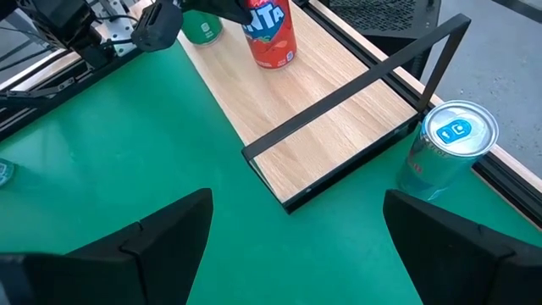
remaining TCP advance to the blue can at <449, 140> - 114 millimeters
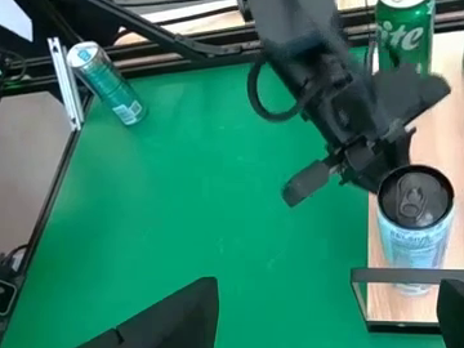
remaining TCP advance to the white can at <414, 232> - 178 millimeters
